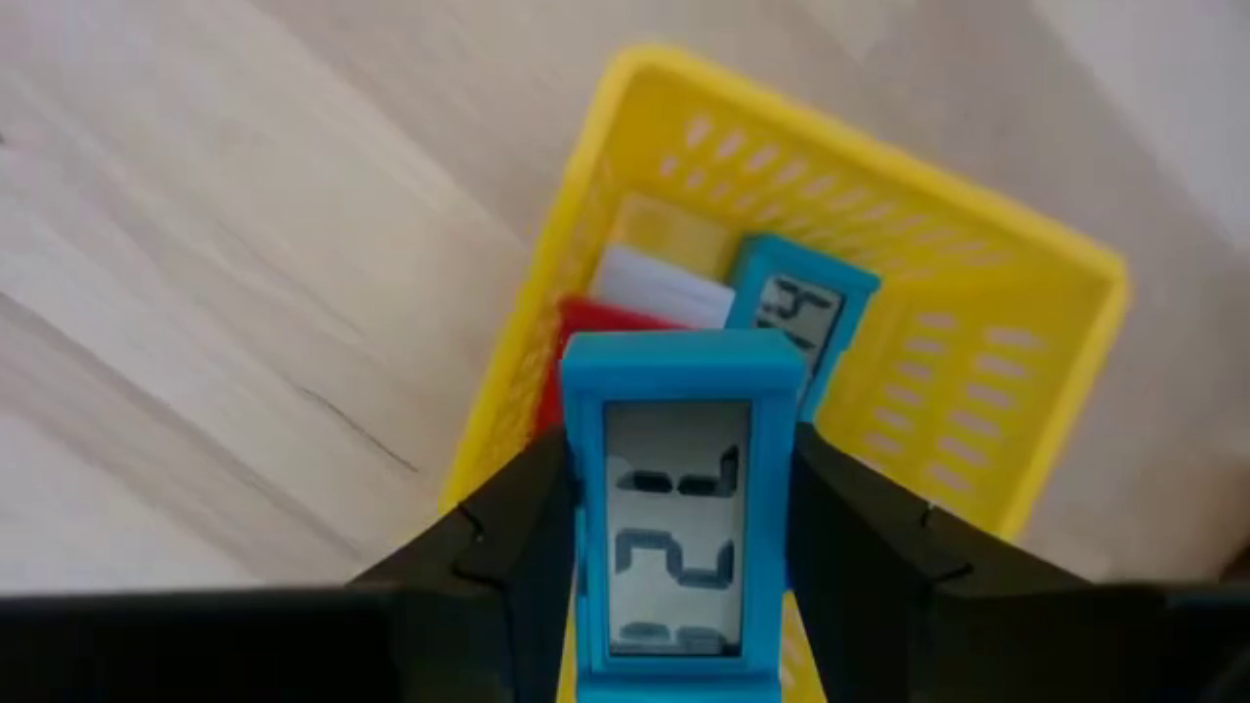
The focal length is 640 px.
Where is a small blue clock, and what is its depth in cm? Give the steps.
Position in the image: (805, 293)
Endpoints: (737, 297), (842, 349)
Size in pixels = √((842 − 737)² + (349 − 297)²) = 117 px
True size ≈ 3.2 cm
Distance = focal length × true size ÷ size in pixels = 640 × 3.2 ÷ 117 = 17.5 cm
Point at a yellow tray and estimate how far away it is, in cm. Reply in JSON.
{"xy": [709, 163], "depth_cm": 13.8}
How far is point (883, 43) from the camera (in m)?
0.17
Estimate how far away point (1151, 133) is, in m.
0.18
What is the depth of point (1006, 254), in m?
0.13
